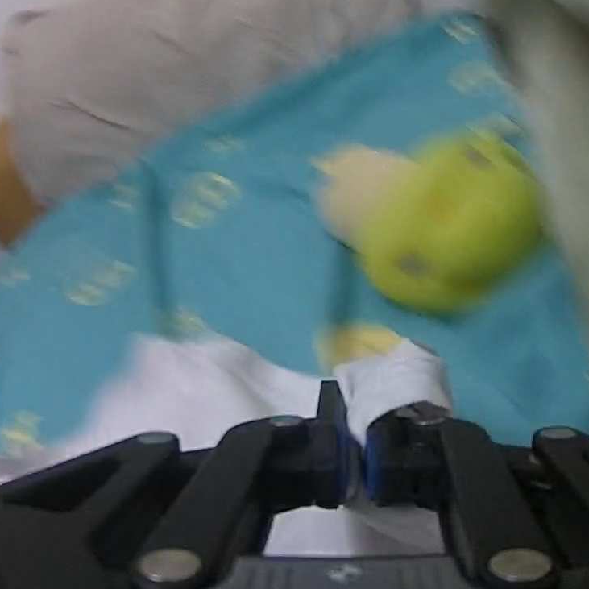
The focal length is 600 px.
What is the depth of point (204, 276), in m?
0.54
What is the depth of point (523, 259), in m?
0.38
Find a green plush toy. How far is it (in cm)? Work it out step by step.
Pixel: (437, 226)
Edges: (422, 149), (445, 312)
Apparent span = √((445 - 422)² + (312 - 149)²) = 165 px
Real span ≈ 11.0 cm
Distance from the camera = focal length · real span / apparent span = 600 · 11.0 / 165 = 40.0 cm
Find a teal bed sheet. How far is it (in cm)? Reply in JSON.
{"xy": [209, 236], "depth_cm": 59.4}
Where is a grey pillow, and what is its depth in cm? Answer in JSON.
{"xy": [110, 72], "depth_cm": 85.0}
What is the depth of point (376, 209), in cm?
40.9
